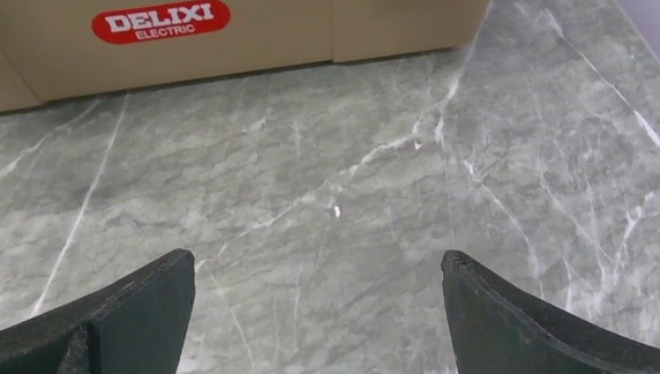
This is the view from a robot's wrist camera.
Query: Which is farther from the spot the photo was taken from, the spot at (607, 195) or the spot at (582, 22)?
a. the spot at (607, 195)
b. the spot at (582, 22)
Result: b
Query: Which is farther from the spot the photo was taken from, the spot at (130, 297) or the spot at (92, 119)?
a. the spot at (130, 297)
b. the spot at (92, 119)
Result: b
Query: Which is farther from the spot the photo was taken from, the spot at (531, 316) or the spot at (194, 104)?
a. the spot at (531, 316)
b. the spot at (194, 104)
Result: b
Query: Could you estimate how far the spot at (576, 127) is from the camera?
a. 13 inches
b. 8 inches
Result: a
Query: Estimate, in the real 3D scene, the distance from the spot at (531, 316) to the spot at (92, 119).
a. 25 inches
b. 3 inches
c. 13 inches
d. 7 inches
Result: c
